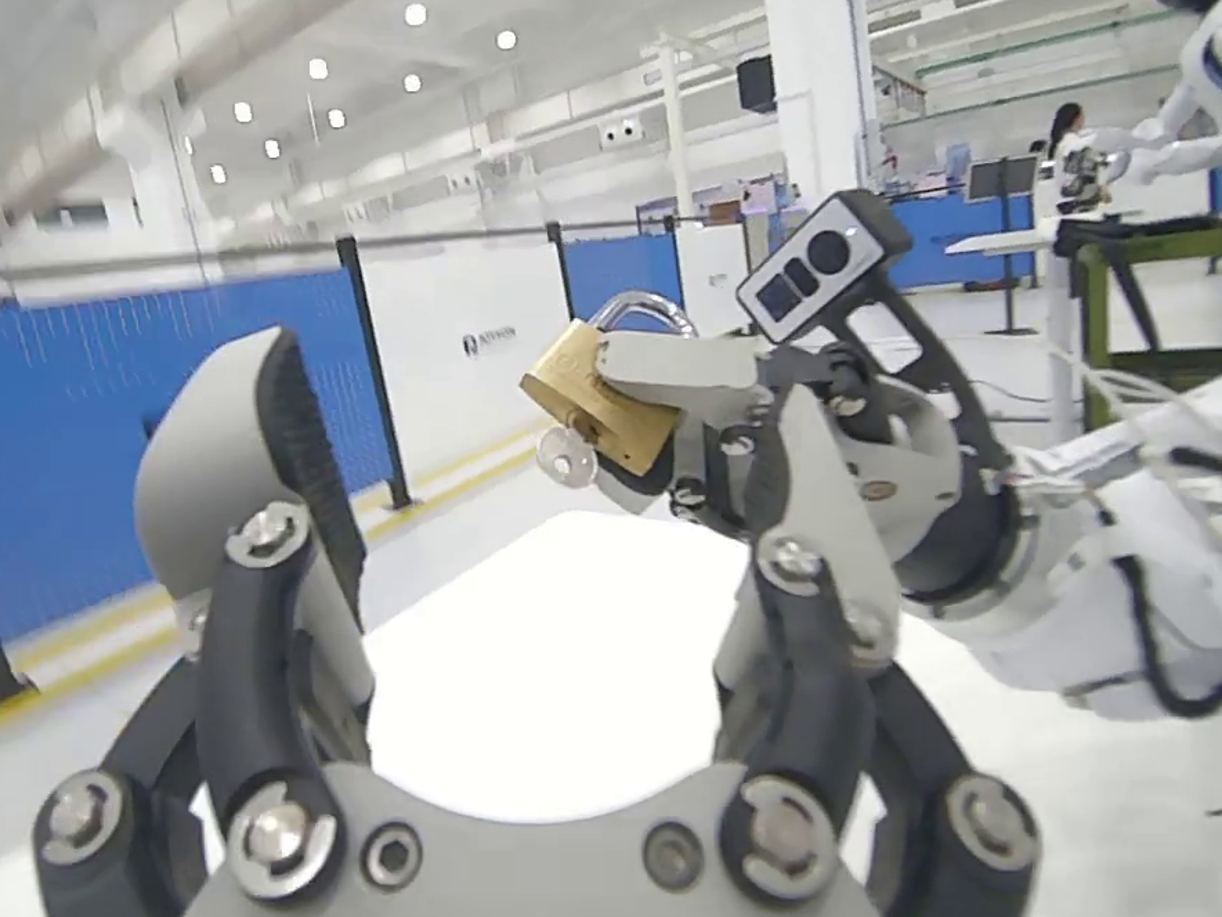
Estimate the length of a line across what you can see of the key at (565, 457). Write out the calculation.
Actual size ≈ 2.1 cm
Edge pixels: (543, 435), (591, 483)
Size in the image = √((591 - 543)² + (483 - 435)²) = 68 px
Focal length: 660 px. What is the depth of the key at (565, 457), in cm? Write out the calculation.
Distance = focal length × actual size / size in the image = 660 × 2.1 / 68 = 20.4 cm
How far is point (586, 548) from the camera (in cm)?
73.2
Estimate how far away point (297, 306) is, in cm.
249.2
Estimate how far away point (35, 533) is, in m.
1.816
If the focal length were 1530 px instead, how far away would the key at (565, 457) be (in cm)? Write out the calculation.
Distance = focal length × actual size / size in the image = 1530 × 2.1 / 68 = 47.2 cm
